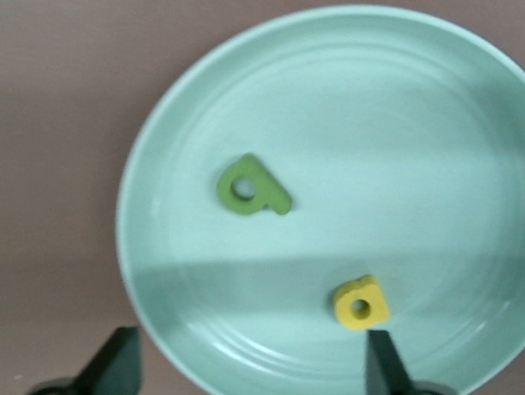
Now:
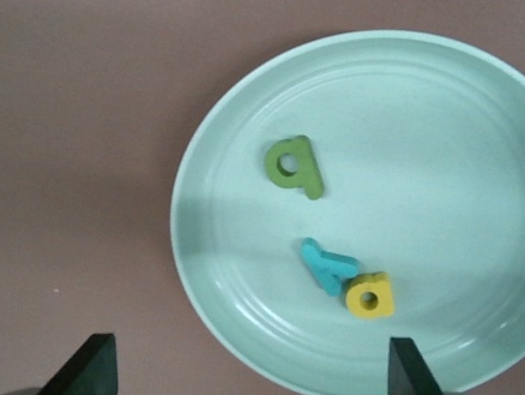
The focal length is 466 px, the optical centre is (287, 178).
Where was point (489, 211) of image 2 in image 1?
[465, 184]
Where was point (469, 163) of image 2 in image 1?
[431, 138]
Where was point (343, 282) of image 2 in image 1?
[329, 296]
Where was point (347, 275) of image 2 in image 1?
[331, 287]
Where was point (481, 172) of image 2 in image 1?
[446, 144]
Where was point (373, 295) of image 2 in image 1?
[364, 302]
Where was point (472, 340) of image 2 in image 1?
[481, 325]
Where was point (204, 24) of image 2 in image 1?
[115, 49]
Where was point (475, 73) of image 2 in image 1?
[414, 39]
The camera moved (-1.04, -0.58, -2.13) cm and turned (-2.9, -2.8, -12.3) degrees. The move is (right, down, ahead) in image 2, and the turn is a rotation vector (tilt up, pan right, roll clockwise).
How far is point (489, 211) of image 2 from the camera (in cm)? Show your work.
Same point in image 1: (465, 184)
Lens distortion: small
With the camera's turn undone = (465, 184) rotated by (2.9, 2.8, 12.3) degrees = (488, 201)
Disparity in y = 201 - 211 = -10 px
Pixels from centre = 201 - 178 = 23 px
Depth = (focal length * move down - pixels from centre * move ahead) / disparity = (466 * (-0.58) - 23 * (-2.13)) / (-10) = (-270.28 - (-48.99)) / (-10) = -221.29 / (-10) = 22.1 cm
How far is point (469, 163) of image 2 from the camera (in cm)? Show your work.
Same point in image 1: (431, 138)
Lens distortion: small
With the camera's turn undone = (431, 138) rotated by (2.9, 2.8, 12.3) degrees = (465, 148)
Disparity in y = 148 - 163 = -15 px
Pixels from centre = 148 - 178 = -30 px
Depth = (focal length * move down - pixels from centre * move ahead) / disparity = (466 * (-0.58) - (-30) * (-2.13)) / (-15) = (-270.28 - 63.9) / (-15) = -334.18 / (-15) = 22.3 cm
